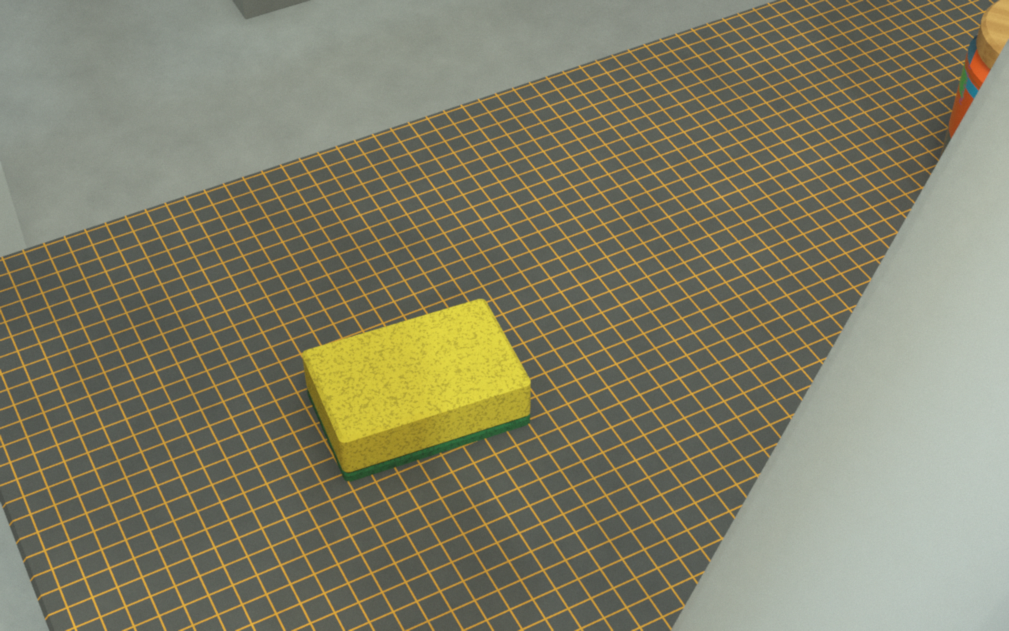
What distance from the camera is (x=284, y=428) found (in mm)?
750

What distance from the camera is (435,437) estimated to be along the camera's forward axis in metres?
0.73

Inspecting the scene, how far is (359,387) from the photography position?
72.6 cm

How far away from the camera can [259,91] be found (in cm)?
206.1

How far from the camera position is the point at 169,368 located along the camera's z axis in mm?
776

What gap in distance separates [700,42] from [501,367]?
314 mm

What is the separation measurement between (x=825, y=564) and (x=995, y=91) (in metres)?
0.09

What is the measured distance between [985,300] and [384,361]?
0.54 meters

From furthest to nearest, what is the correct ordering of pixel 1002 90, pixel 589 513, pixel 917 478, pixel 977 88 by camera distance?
pixel 977 88 → pixel 589 513 → pixel 917 478 → pixel 1002 90

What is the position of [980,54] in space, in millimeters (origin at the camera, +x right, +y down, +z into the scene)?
(230, -126, 771)

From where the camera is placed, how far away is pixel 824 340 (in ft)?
2.58

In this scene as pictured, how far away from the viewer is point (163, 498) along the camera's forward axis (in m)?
0.72

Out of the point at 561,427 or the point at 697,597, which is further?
the point at 561,427

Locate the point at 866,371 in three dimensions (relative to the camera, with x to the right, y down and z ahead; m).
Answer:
(0.055, 0.008, 0.240)

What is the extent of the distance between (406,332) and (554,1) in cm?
151.5

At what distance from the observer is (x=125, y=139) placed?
2.00 metres

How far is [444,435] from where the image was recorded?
0.73 m

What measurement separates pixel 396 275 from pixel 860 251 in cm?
24.2

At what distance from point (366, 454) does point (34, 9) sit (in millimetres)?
1654

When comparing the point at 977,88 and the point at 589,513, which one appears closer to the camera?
the point at 589,513

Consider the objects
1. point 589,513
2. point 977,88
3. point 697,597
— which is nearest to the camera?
point 697,597

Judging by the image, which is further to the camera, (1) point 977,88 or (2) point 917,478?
(1) point 977,88

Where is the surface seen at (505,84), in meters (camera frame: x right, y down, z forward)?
(0.002, -0.300, 2.069)
